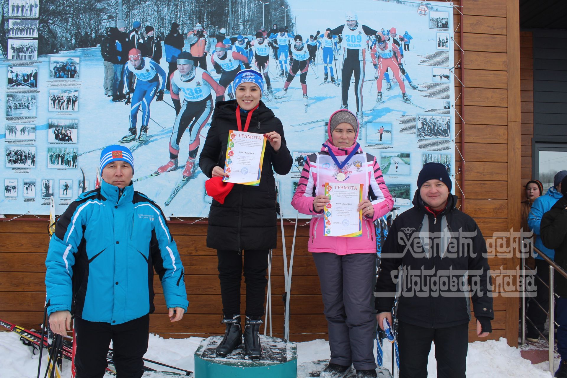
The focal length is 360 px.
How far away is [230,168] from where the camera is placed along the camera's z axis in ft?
7.16

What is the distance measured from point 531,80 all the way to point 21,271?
6.83 meters

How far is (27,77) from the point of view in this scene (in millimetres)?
3289

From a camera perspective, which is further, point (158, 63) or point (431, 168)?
point (158, 63)

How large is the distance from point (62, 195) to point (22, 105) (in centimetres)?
91

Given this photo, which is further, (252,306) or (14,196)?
(14,196)

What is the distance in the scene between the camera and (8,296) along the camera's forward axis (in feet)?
10.8

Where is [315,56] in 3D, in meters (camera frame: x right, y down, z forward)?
(0.30, -1.26, 3.45)

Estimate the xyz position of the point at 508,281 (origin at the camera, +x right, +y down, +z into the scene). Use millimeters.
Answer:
(2217, 914, 3555)

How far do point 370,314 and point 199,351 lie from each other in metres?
1.10

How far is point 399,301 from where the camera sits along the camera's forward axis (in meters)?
2.12

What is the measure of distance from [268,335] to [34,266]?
226 cm

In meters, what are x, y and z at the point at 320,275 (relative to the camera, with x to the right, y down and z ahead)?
(0.25, 0.58, 2.44)

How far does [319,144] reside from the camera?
11.2 ft

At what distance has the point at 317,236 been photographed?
2439 mm

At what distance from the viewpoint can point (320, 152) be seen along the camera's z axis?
258 cm

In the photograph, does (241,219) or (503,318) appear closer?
(241,219)

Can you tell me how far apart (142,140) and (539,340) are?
4.53 m

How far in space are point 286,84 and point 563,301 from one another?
3.08 metres

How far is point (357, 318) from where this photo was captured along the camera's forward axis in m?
2.28

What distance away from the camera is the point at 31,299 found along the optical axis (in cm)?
328
